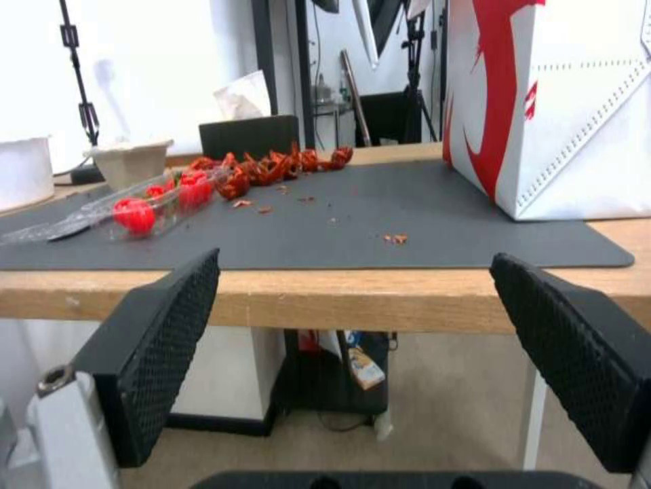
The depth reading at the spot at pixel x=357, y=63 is 275.1 centimeters.
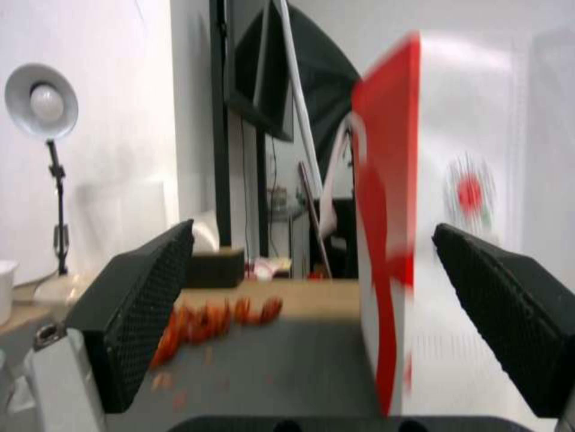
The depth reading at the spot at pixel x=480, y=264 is 9.2 centimeters.
